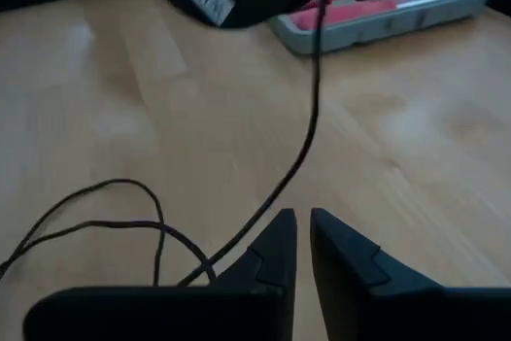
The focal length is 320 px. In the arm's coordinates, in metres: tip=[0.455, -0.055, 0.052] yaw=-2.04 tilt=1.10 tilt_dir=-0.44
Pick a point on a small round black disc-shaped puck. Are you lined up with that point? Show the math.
Small round black disc-shaped puck: pixel (227, 10)
Where the gripper would land if lowered straight down: (302, 284)
Error right in the image ≈ -0.022 m
Error up in the image ≈ 0.050 m
Image right, in the arm's axes = (cos(yaw), sin(yaw)) = (cos(-2.04), sin(-2.04)) = (-0.452, -0.892)
Image up, in the arm's axes = (-sin(yaw), cos(yaw)) = (0.892, -0.452)
Move = error right × image right + error up × image up = -0.022 × (-0.452, -0.892) + 0.050 × (0.892, -0.452) = (0.055, -0.003) m
Target = tip + move = (0.455, -0.055) + (0.055, -0.003) = (0.510, -0.058) m
Distance to move = √(0.055² + (-0.003)²) = 0.055 m
Lined up (within 0.02 m)? 0.055 ≥ 0.02, so no
